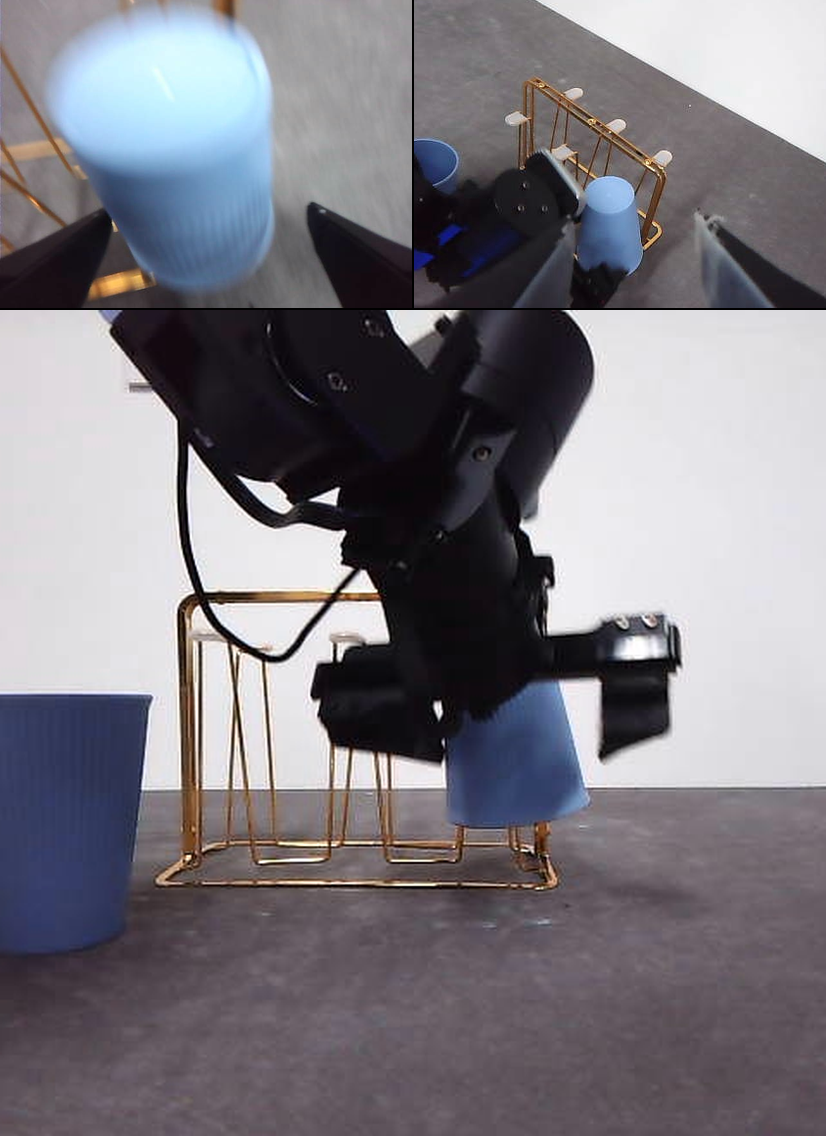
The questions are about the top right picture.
Laterally, the rack located at 592,120 lies away from the gripper tips by 6.0 centimetres left.
Counting only the direction the gripper points, the rack located at 592,120 is ahead of the jaw tips by 38.1 centimetres.
